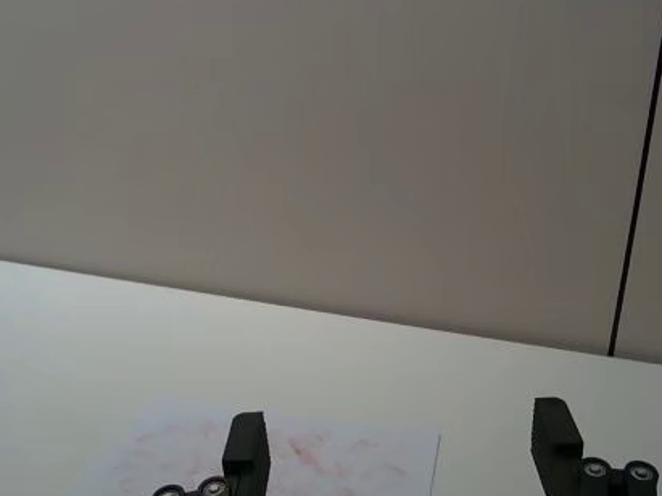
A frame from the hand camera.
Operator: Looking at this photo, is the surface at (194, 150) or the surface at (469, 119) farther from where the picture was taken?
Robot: surface at (194, 150)
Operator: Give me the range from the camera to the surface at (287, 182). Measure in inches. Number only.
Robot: 23.6
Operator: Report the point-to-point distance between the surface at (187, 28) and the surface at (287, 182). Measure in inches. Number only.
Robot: 6.5
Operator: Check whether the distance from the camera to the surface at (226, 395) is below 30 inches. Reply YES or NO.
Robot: YES.
